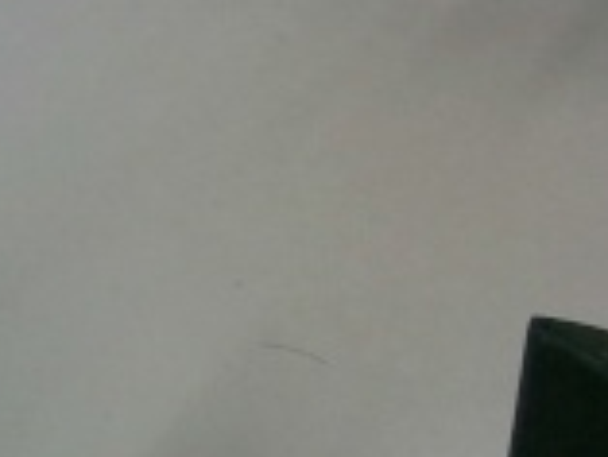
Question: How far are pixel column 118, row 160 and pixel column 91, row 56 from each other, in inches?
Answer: 1.7in.

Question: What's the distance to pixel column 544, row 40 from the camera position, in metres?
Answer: 0.281m.

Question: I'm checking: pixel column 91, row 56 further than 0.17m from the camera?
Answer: Yes.

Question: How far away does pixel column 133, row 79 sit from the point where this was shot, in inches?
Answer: 9.4in.

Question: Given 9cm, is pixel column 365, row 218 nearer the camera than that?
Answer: No.

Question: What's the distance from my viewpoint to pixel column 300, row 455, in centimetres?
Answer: 17.6cm.

